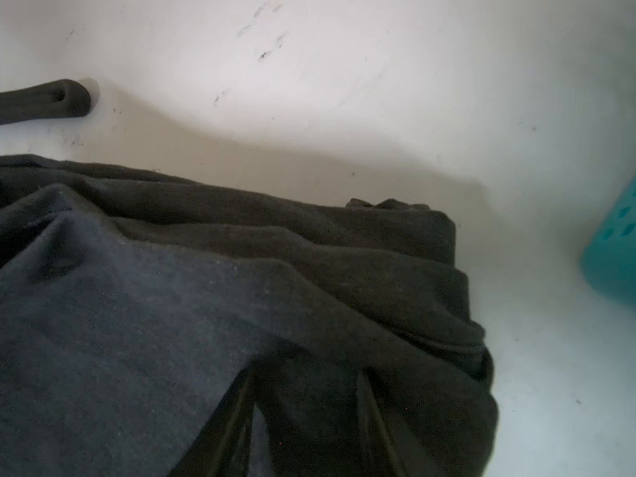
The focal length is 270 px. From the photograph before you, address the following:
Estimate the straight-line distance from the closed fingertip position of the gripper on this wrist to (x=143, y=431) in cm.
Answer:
7.5

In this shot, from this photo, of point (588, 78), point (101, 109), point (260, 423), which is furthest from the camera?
point (101, 109)

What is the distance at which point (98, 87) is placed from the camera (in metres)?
0.190

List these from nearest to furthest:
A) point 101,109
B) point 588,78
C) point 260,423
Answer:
point 260,423 → point 588,78 → point 101,109

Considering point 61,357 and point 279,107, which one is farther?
point 279,107

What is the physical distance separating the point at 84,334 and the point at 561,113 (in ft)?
0.821

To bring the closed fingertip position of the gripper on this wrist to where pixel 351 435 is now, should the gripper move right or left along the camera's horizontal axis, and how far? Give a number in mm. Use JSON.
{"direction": "right", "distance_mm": 19}

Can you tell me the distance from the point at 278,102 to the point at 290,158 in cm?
3.5

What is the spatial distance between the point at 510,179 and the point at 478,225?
0.088 ft

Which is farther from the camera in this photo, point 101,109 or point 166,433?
point 101,109

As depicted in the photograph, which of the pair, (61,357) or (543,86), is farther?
(543,86)

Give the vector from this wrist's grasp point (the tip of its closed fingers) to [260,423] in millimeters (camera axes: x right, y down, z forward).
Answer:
(-14, 16, 4)

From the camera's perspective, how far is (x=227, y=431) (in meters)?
0.064

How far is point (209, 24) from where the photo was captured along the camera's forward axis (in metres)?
0.175

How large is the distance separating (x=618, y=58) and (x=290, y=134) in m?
0.168

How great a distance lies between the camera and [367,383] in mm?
85

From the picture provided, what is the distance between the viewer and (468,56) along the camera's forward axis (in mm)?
150

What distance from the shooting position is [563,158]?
0.468ft

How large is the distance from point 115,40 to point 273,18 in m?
0.125

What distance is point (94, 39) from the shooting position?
0.191m

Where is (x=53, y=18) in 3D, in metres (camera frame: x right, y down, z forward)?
(-0.214, -0.166, 0.198)

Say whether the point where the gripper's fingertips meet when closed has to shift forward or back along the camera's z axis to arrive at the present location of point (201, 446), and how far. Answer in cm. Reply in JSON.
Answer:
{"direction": "back", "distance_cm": 3.5}

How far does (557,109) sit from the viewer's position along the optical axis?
0.143 metres

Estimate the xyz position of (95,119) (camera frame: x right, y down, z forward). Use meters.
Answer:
(-0.169, -0.085, 0.190)

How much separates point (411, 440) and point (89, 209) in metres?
0.134

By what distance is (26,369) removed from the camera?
0.388ft

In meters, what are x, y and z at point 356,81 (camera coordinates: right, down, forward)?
(0.023, -0.088, 0.159)
